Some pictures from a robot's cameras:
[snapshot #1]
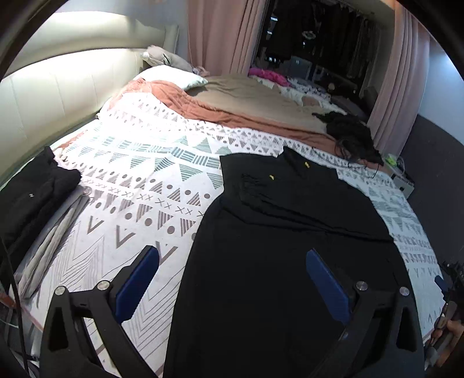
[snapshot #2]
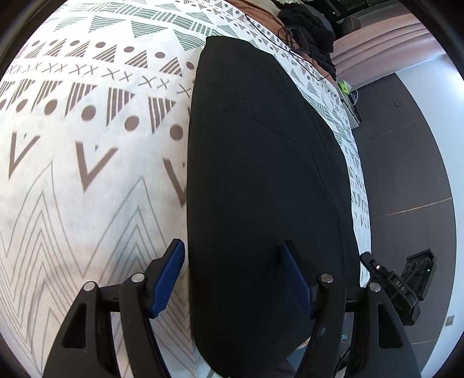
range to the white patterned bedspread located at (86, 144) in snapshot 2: 11 centimeters
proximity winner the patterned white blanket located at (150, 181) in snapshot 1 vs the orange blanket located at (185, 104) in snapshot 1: the patterned white blanket
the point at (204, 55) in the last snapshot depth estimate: 18 centimeters
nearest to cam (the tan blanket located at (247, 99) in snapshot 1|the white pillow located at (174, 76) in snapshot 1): the white pillow
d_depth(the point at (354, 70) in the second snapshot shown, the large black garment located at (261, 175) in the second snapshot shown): 89 centimeters
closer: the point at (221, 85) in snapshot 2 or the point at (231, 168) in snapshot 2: the point at (231, 168) in snapshot 2
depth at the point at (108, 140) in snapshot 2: 12 centimeters
